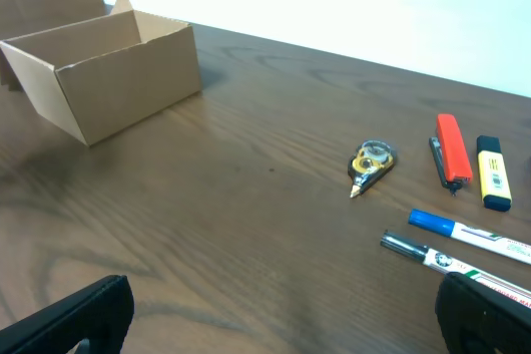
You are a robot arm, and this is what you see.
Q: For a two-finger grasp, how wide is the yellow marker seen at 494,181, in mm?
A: 26 mm
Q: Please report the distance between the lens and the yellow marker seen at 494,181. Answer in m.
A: 0.336 m
